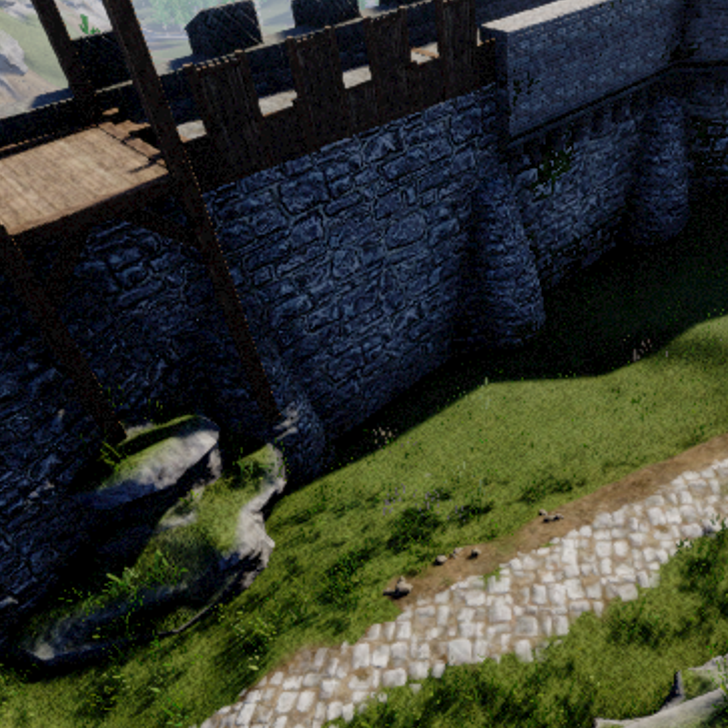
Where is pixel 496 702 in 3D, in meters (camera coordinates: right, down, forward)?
(2.14, 5.43, 9.87)

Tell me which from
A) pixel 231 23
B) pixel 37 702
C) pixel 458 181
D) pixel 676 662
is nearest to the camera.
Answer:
pixel 676 662

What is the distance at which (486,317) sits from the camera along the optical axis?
1981 centimetres

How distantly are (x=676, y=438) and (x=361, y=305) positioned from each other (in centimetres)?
874

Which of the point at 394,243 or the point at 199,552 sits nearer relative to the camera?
the point at 199,552

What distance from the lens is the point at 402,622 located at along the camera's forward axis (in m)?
11.4

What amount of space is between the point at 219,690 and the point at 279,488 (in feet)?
15.1

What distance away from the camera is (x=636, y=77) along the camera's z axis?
19282 millimetres

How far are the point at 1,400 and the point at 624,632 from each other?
11.3 metres

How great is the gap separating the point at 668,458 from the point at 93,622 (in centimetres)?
1238

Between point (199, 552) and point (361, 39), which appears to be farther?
point (361, 39)

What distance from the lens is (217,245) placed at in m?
12.8

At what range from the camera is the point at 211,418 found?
15.8 m

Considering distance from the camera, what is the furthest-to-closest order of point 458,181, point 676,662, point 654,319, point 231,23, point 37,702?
point 654,319, point 458,181, point 231,23, point 37,702, point 676,662

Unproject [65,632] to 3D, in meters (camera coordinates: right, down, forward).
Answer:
(-5.37, 4.99, 12.80)

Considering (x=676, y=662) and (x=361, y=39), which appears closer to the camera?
(x=676, y=662)

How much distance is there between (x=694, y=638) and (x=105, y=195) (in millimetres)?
12304

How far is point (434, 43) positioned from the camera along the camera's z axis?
19193mm

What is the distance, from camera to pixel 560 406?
1719 cm

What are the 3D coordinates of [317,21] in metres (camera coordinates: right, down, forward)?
(-1.04, -8.84, 17.39)

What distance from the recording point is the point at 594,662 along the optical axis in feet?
32.7

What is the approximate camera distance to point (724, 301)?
18166 mm

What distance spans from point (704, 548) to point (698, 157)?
55.9ft
